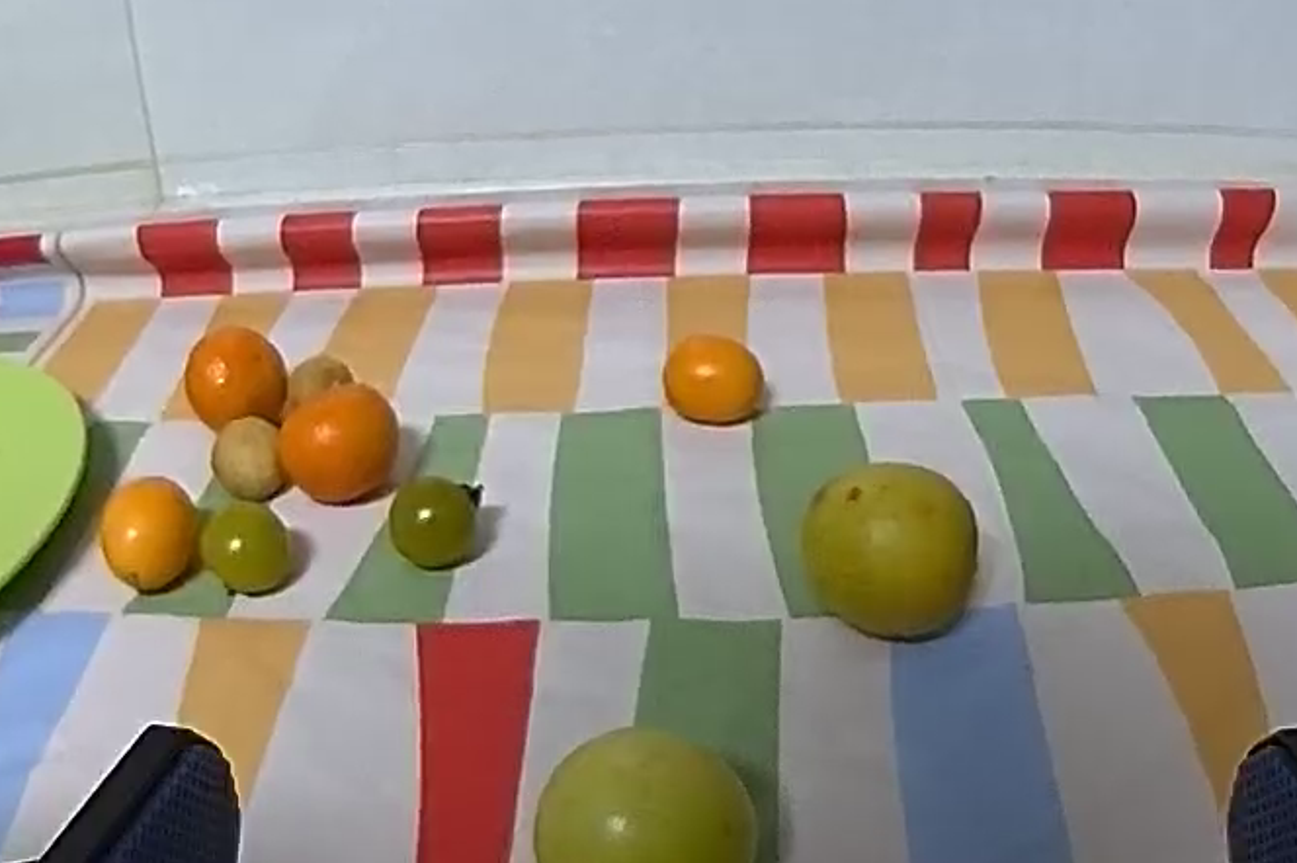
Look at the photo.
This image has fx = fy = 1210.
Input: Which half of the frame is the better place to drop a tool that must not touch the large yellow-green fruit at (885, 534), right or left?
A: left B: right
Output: A
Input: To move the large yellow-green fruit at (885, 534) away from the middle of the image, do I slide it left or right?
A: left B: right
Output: B
